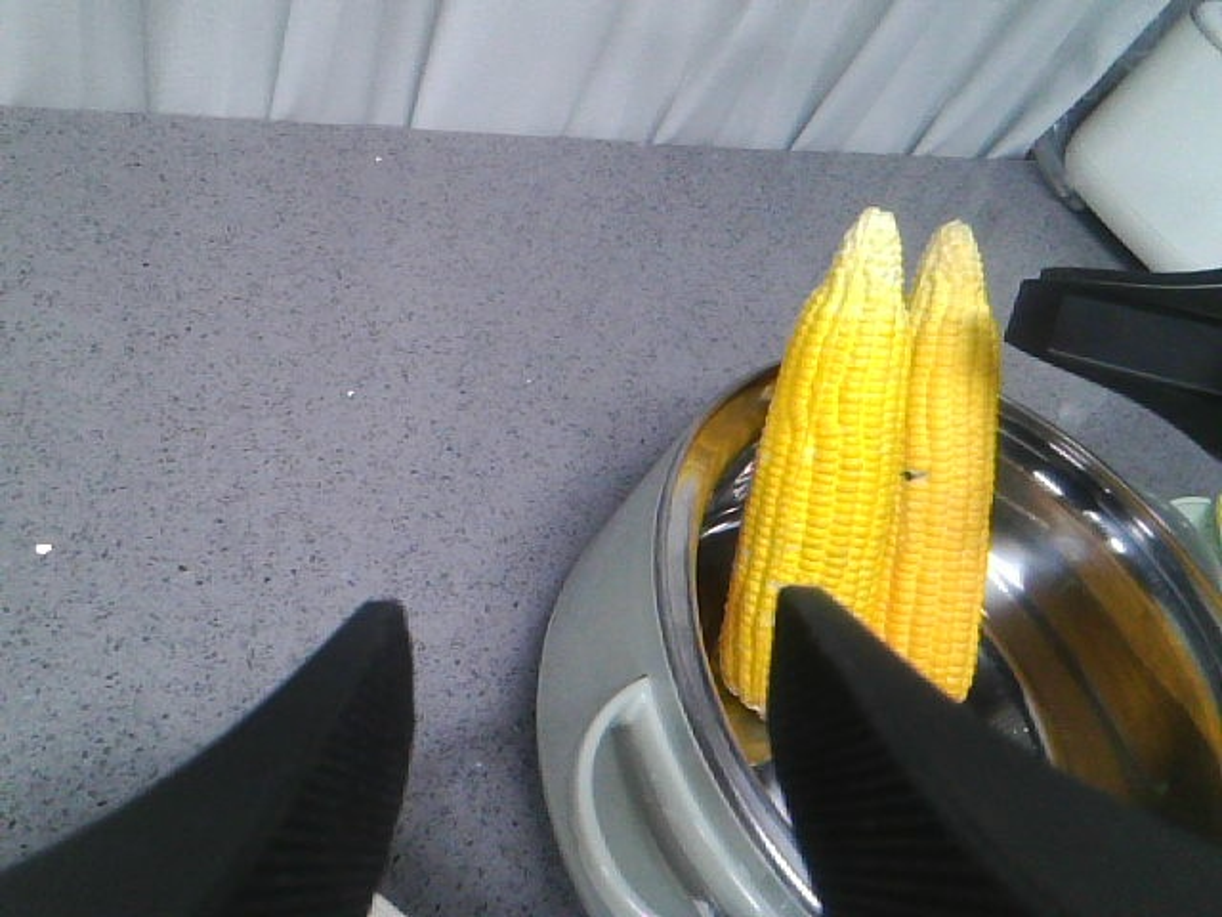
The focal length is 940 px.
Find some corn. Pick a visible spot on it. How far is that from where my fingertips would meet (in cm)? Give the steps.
Where the fingertips would meet: at (589, 656), depth ≈ 12.0 cm
Corn: at (821, 511), depth ≈ 31.5 cm
Forward = object depth − fingertip depth = 31.5 − 12.0 = 19.5 cm
Right of the fingertips ≈ 7.8 cm
Down from the fingertips ≈ 0.0 cm
Straight-line distance = √(forward² + right² + down²) = √(19.5² + 7.8² + 0.0²) = 21.0 cm
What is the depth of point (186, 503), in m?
0.386
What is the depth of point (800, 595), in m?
0.115
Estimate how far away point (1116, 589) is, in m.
0.377
